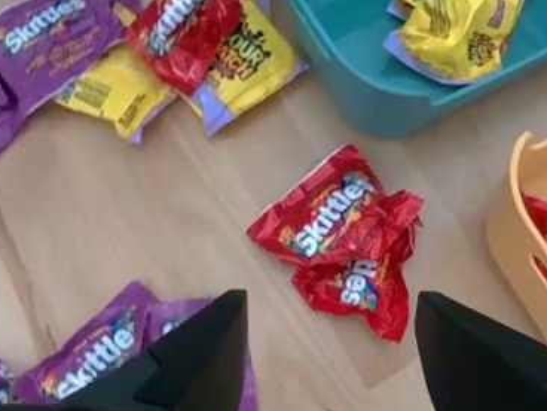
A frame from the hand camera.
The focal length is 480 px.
- The spot at (427, 195) and the spot at (540, 380): which one is nearer to the camera?
= spot at (540, 380)
- Work out how far the spot at (274, 334) is from the camera's viewpoint. [millimetres]
= 266
- Let me check the distance from the spot at (11, 353) to the spot at (479, 289). [millimetres]
= 267
- What's the camera depth reading for the spot at (222, 268) (millimetres)?
= 279
